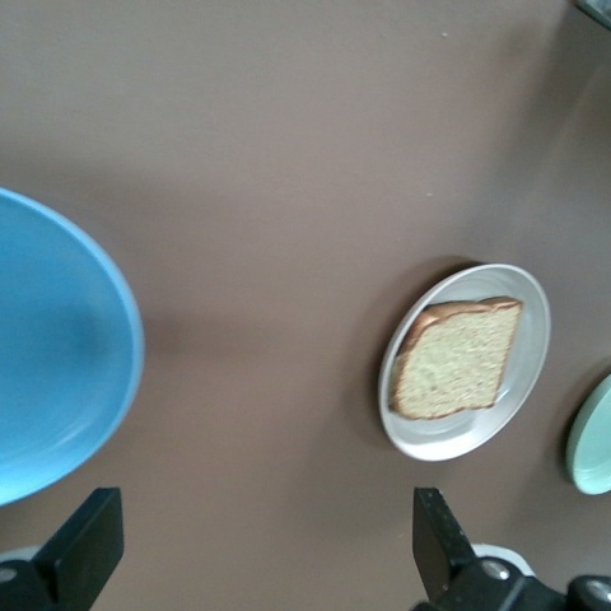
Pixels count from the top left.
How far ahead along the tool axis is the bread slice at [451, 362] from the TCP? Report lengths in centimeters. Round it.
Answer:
Something like 28cm.
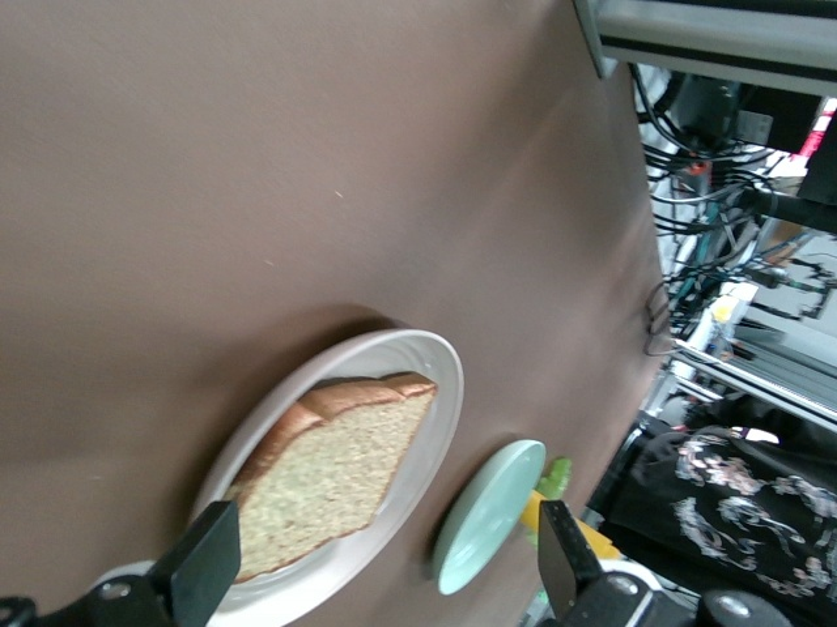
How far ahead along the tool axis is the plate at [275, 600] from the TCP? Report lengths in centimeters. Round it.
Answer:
Something like 13cm.
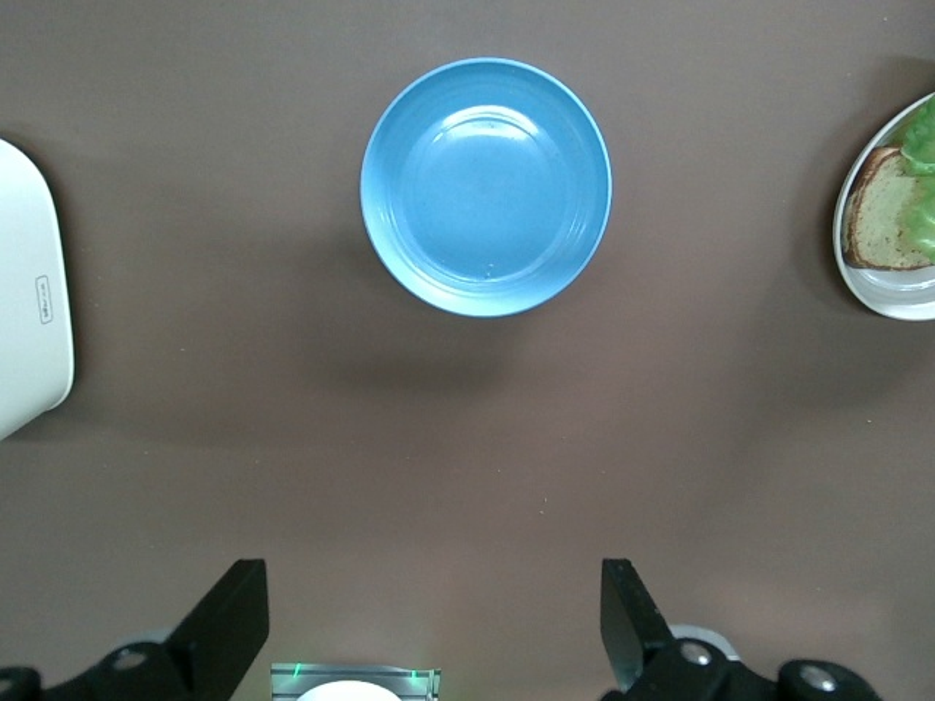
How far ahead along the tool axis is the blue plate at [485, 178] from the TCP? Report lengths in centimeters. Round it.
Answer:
Something like 31cm.
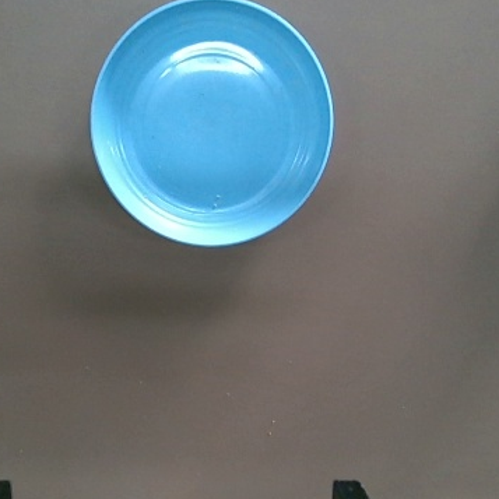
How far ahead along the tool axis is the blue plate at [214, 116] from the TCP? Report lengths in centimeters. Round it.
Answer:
Something like 31cm.
